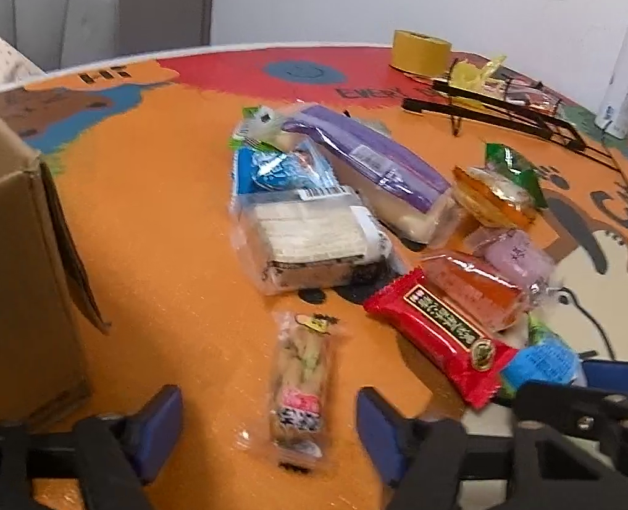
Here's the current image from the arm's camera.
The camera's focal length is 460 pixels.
Tell me if the surface at (221, 306) is nearer to the camera than 19 inches. Yes or no?
Answer: Yes
Tell me if the surface at (168, 379) is nearer to the camera than 3 inches. Yes or no?
Answer: No
Tell me if the surface at (596, 314) is nearer to the camera than 4 inches. Yes or no?
Answer: No
Tell me if the surface at (447, 321) is nearer to the camera than 4.2 inches. Yes or no?
Answer: No
Tell me if the surface at (594, 416) is nearer to the camera than 3 inches. Yes or no?
Answer: No
Tell me if the surface at (84, 399) is nearer to the camera than 3 inches. Yes or no?
Answer: No
camera to the surface at (58, 355) distance pls
Answer in inches. Use a full sentence.
Answer: From where the picture was taken, the surface at (58, 355) is about 5 inches away.
